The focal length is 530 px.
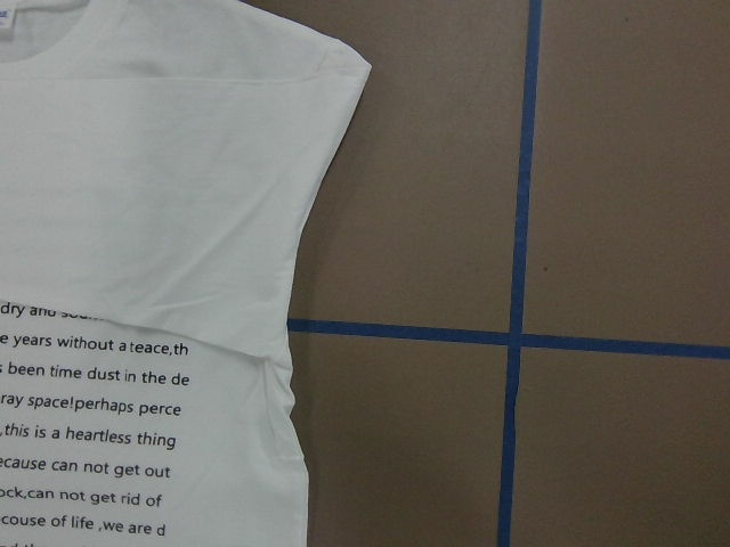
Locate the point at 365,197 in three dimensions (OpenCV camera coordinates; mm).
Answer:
(-1, -58, 414)

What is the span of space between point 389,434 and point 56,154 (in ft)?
1.11

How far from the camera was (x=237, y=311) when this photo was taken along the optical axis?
0.40 meters

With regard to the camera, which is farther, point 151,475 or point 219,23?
point 219,23

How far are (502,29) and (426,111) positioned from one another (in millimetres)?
92

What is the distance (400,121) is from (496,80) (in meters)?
0.08

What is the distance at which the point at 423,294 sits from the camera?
410 millimetres

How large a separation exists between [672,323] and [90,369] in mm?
450

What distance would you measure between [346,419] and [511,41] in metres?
0.33

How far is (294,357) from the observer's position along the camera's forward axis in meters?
0.41

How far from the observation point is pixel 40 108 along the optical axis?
41.2 cm

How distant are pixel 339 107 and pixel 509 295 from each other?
7.76 inches

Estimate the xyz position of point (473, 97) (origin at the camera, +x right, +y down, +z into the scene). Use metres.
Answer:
(0.085, -0.139, 0.420)

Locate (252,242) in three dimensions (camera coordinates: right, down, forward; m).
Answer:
(-0.088, -0.023, 0.406)

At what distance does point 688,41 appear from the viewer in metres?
0.43

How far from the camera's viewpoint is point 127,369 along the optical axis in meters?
0.40

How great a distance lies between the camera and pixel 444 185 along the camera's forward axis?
41.5 centimetres

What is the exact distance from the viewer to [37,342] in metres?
0.40

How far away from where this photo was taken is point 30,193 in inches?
16.05
